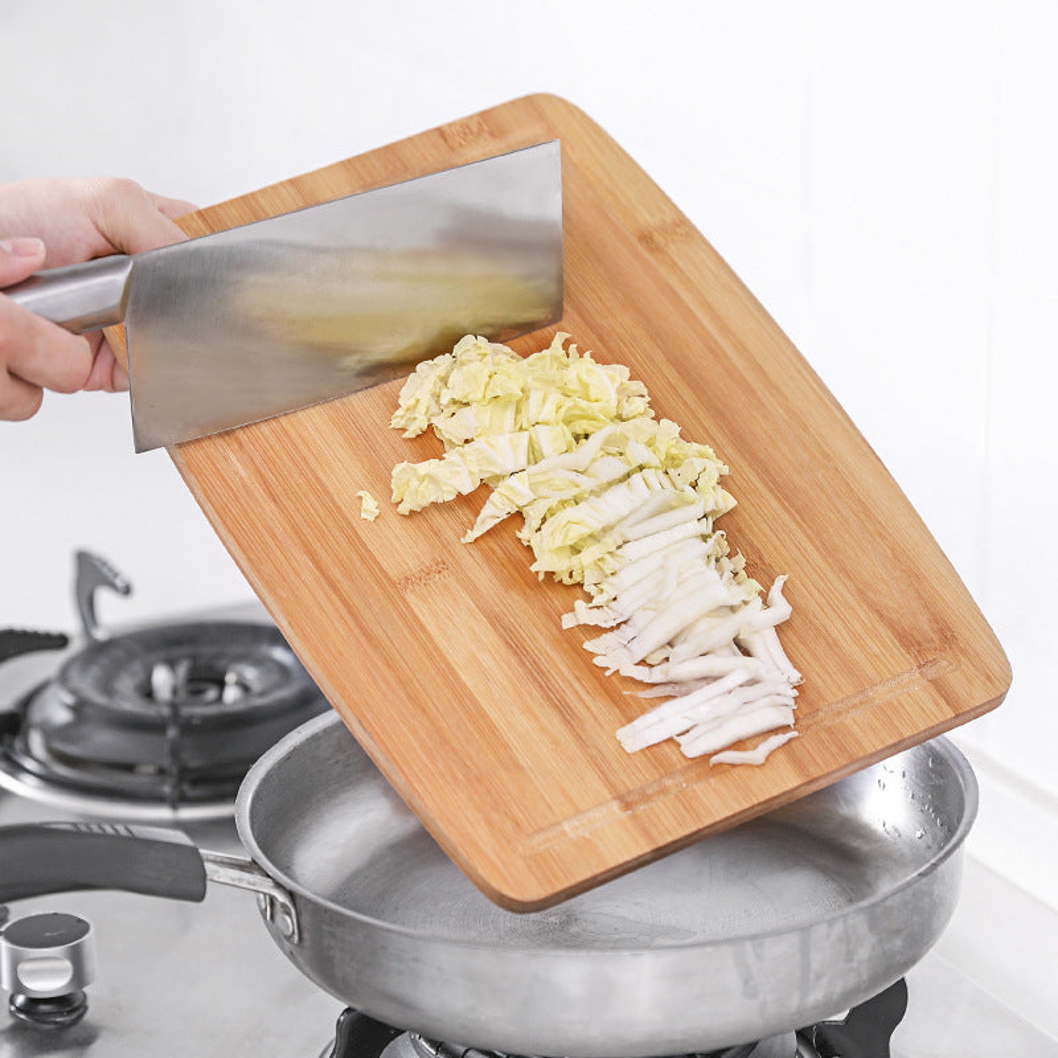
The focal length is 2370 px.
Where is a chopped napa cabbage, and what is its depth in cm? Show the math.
Location: (610, 532)
Edges: (455, 349), (784, 738)
Size in pixels = √((784 − 455)² + (738 − 349)²) = 509 px
Actual size ≈ 20.5 cm
Distance from the camera = focal length × actual size / size in pixels = 2370 × 20.5 / 509 = 95.5 cm
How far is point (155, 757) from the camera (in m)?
1.161
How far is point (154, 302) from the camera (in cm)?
95.4
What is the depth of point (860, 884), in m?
0.946
